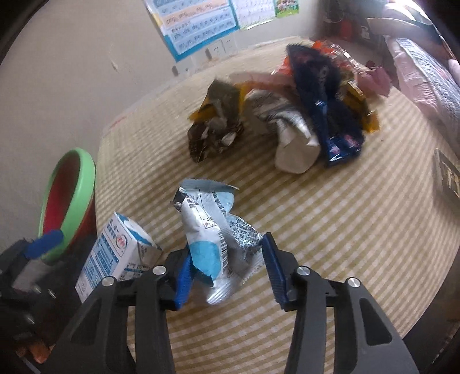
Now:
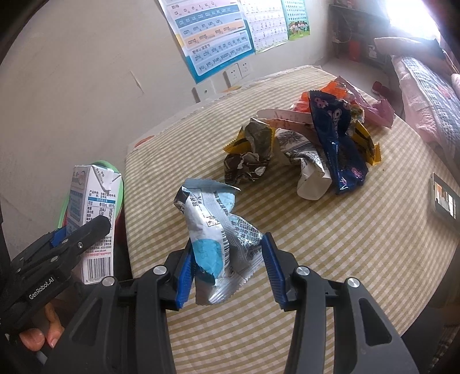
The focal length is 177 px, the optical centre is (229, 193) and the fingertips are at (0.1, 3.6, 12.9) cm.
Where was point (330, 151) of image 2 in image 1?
[317, 113]
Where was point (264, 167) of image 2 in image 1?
[234, 134]
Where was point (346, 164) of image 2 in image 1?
[337, 131]
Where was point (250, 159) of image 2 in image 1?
[216, 125]
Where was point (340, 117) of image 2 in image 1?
[327, 76]
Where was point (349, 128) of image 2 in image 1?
[340, 91]
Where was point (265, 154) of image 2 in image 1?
[235, 119]
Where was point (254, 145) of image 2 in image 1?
[221, 109]
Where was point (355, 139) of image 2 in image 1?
[347, 103]
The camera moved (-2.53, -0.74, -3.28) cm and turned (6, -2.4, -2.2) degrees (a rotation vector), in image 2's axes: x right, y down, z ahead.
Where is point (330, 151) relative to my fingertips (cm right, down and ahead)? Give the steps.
Match in image 1: (317, 113)
Lens distortion: too large to triangulate
Depth ~ 16.7 cm
Right of the camera ~ 11.0 cm
Down from the camera ~ -4.6 cm
Offset = (right, down, depth) - fingertips = (11.0, -4.6, 16.7) - (0.1, 3.6, 12.9) = (10.9, -8.2, 3.8) cm
Would the fingertips close on that exact spot? no
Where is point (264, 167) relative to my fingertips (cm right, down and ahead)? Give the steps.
Match in image 1: (234, 134)
Lens distortion: small
With the camera's turn undone = (234, 134) rotated by (-6, 2.4, 2.2) degrees = (243, 154)
Shift in x = 243 - 264 = -21 px
Pixels from centre = 243 - 229 = 14 px
Depth = (focal length * move right - pixels from centre * move ahead) / shift = (177 * (-2.53) - 14 * (-3.28)) / (-21) = (-447.81 - (-45.92)) / (-21) = -401.89 / (-21) = 19.1 cm
Right of the camera = (x - centre x) * depth / focal length = (264 - 229) * 19.1 / 177 = 3.8 cm
Down from the camera = (y - centre y) * depth / focal length = (167 - 193) * 19.1 / 177 = -2.8 cm
Offset = (right, down, depth) - fingertips = (3.8, -2.8, 19.1) - (0.1, 3.6, 12.9) = (3.7, -6.4, 6.2) cm
Would the fingertips close on that exact spot? no
